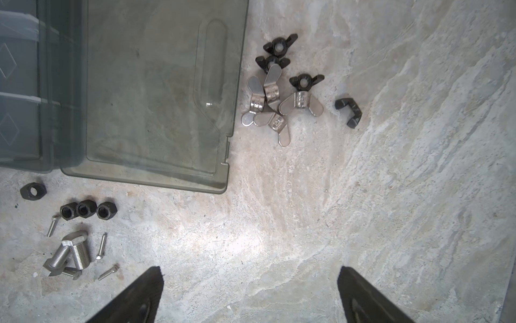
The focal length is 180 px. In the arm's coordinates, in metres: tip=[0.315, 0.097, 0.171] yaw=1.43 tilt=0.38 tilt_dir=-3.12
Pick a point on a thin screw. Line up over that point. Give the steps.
Thin screw: pixel (104, 236)
Where the gripper would land: (254, 200)
Offset right in the image ≈ -0.219 m
Offset up in the image ≈ -0.052 m
Image right, in the arm's axes = (cos(yaw), sin(yaw)) = (cos(1.43), sin(1.43)) = (0.140, 0.990)
Image up, in the arm's axes = (-sin(yaw), cos(yaw)) = (-0.990, 0.140)
Move = offset right * image right + offset up * image up = -0.219 * (0.140, 0.990) + (-0.052) * (-0.990, 0.140) = (0.021, -0.224) m
Goal = tip + move = (0.315, 0.097) + (0.021, -0.224) = (0.336, -0.127) m
Length of the move = sqrt(0.021^2 + (-0.224)^2) = 0.225 m
Lined up to begin with (within 0.02 m)? 0.225 >= 0.02, so no
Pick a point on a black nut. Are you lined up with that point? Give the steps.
Black nut: pixel (106, 210)
Where the gripper would land: (254, 200)
Offset right in the image ≈ -0.213 m
Offset up in the image ≈ -0.015 m
Image right, in the arm's axes = (cos(yaw), sin(yaw)) = (cos(1.43), sin(1.43)) = (0.140, 0.990)
Image up, in the arm's axes = (-sin(yaw), cos(yaw)) = (-0.990, 0.140)
Move = offset right * image right + offset up * image up = -0.213 * (0.140, 0.990) + (-0.015) * (-0.990, 0.140) = (-0.015, -0.213) m
Goal = tip + move = (0.315, 0.097) + (-0.015, -0.213) = (0.300, -0.116) m
Length of the move = sqrt((-0.015)^2 + (-0.213)^2) = 0.214 m
Lined up (within 0.02 m)? 0.214 >= 0.02, so no
